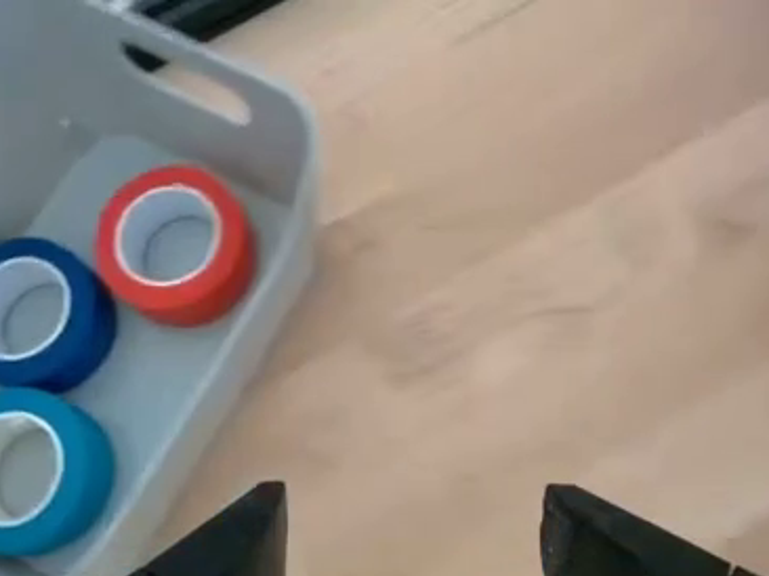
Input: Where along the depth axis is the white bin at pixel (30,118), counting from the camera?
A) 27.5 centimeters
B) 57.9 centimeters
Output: A
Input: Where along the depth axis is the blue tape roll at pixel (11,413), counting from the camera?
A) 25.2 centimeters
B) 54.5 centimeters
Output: A
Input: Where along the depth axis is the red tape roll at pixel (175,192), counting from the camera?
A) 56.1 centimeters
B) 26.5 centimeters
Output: B
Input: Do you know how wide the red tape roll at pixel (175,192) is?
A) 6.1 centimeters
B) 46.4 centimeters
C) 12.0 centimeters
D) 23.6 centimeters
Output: A
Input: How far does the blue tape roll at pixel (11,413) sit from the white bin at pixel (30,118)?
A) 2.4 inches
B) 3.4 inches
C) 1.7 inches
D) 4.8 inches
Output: D
